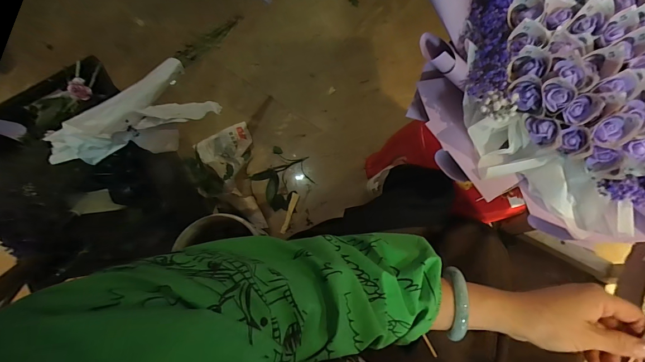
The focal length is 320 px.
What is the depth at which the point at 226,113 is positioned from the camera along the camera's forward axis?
4.046 ft

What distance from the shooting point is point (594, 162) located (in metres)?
0.41

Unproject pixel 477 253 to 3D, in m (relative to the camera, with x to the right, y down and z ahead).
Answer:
(0.262, 0.123, 0.548)

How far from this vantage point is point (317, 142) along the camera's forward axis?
121.6 cm

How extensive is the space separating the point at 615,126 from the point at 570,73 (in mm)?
82

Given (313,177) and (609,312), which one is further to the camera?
(313,177)

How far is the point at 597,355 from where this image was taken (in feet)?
1.00

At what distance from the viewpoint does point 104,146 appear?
0.69 meters

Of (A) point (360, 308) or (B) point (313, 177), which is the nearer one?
(A) point (360, 308)

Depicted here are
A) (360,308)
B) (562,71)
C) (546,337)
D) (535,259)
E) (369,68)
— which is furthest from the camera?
(369,68)

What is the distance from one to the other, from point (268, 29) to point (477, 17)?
1.04 metres

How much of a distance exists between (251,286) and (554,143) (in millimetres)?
433

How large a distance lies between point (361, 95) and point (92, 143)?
0.89 meters

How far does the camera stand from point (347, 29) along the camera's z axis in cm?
128.7

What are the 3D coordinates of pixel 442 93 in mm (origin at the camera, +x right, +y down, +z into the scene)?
(191, -139, 517)

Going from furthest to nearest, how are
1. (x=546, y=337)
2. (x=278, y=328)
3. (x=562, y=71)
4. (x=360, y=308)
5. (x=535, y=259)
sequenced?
1. (x=535, y=259)
2. (x=562, y=71)
3. (x=546, y=337)
4. (x=360, y=308)
5. (x=278, y=328)

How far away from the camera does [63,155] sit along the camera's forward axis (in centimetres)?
65.0

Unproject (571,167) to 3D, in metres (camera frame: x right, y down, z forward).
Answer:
(0.372, -0.020, 0.484)

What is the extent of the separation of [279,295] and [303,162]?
99.9 cm

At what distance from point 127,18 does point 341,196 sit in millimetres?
1110

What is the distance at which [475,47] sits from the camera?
43.5cm

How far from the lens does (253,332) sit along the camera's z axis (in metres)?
0.17
